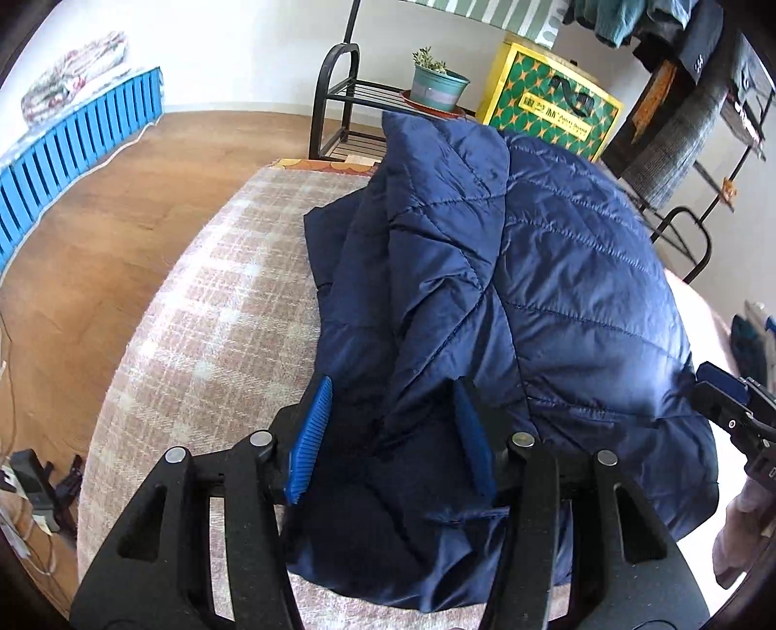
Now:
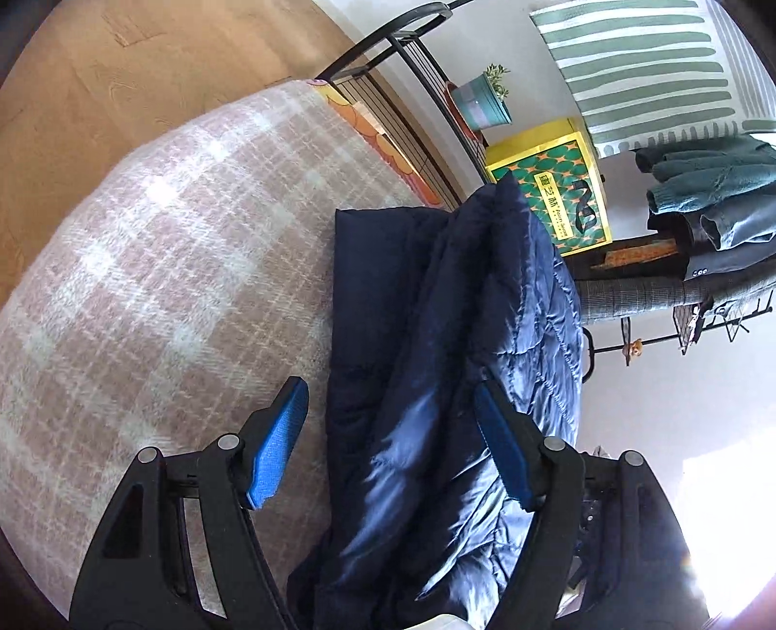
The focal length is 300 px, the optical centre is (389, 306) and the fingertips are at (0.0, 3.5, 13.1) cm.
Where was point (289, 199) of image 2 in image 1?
[275, 228]
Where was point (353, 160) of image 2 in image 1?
[315, 187]
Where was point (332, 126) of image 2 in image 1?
[292, 178]
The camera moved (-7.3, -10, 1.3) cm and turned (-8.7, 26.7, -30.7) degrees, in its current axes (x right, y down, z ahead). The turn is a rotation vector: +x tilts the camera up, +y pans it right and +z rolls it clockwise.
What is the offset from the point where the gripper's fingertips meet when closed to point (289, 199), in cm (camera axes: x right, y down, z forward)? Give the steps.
Same point in image 1: (275, 228)
Lens distortion: small
With the camera's turn undone = (275, 228) rotated by (8.7, -26.7, 30.7) degrees = (159, 27)
Shift in y = 27 - 199 = -172 px
Pixels from centre = 27 - 306 = -279 px
Depth = (focal length * move down - pixels from centre * move ahead) / shift = (300 * (-10) - (-279) * 1.3) / (-172) = (-3000 - (-362.7)) / (-172) = -2637.3 / (-172) = 15.3 cm
Right of the camera: about -5.6 cm
Down from the camera: about -6.0 cm
From the fingertips = (right, down, depth) - fingertips = (-5.6, -6.0, 15.3) - (0.0, 3.5, 13.1) = (-5.6, -9.5, 2.2) cm
Between the fingers? no
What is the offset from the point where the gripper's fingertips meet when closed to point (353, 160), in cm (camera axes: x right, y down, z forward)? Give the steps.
Same point in image 1: (315, 187)
Lens distortion: small
With the camera's turn undone = (315, 187) rotated by (8.7, -26.7, 30.7) degrees = (245, 27)
Shift in y = 27 - 160 = -133 px
Pixels from centre = 27 - 306 = -279 px
Depth = (focal length * move down - pixels from centre * move ahead) / shift = (300 * (-10) - (-279) * 1.3) / (-133) = (-3000 - (-362.7)) / (-133) = -2637.3 / (-133) = 19.8 cm
Right of the camera: about -2.6 cm
Down from the camera: about -10.6 cm
From the fingertips = (right, down, depth) - fingertips = (-2.6, -10.6, 19.8) - (0.0, 3.5, 13.1) = (-2.6, -14.1, 6.7) cm
Between the fingers? no
